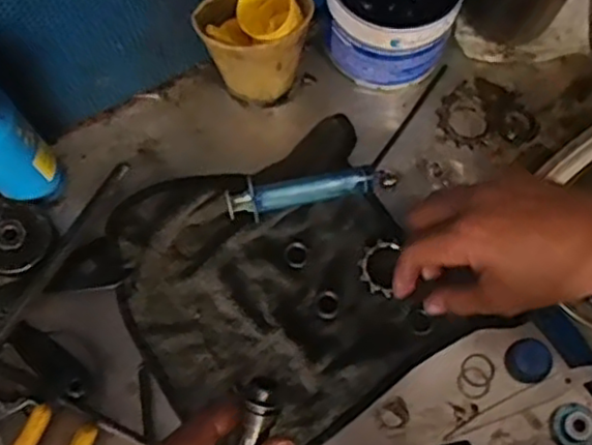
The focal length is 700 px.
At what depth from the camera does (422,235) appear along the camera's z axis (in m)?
0.444

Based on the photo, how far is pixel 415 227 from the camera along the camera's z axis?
460 millimetres

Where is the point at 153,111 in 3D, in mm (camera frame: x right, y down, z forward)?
(-116, -90, 576)

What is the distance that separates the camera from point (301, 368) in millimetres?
504

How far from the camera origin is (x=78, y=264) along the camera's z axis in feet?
1.732

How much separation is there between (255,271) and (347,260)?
7.0 centimetres

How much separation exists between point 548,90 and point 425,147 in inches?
4.83

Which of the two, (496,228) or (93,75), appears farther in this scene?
(93,75)

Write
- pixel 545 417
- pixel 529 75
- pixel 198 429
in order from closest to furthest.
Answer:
pixel 198 429 < pixel 545 417 < pixel 529 75

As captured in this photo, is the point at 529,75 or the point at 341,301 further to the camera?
the point at 529,75

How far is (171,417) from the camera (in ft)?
1.636

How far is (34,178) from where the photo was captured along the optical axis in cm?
49.4

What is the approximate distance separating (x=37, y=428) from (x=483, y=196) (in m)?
0.329

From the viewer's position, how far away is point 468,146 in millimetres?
567

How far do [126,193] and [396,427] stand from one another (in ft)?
0.880

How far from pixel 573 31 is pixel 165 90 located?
1.129 feet

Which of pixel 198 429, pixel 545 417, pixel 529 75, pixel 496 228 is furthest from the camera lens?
pixel 529 75

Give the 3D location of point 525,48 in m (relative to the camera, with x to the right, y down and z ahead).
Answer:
(0.192, -0.146, 0.588)

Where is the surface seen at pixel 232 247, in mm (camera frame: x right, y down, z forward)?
(-48, 19, 531)

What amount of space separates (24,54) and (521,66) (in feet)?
1.279

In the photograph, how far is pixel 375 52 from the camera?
0.523 meters

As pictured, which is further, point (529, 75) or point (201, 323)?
point (529, 75)

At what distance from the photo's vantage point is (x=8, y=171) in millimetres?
468
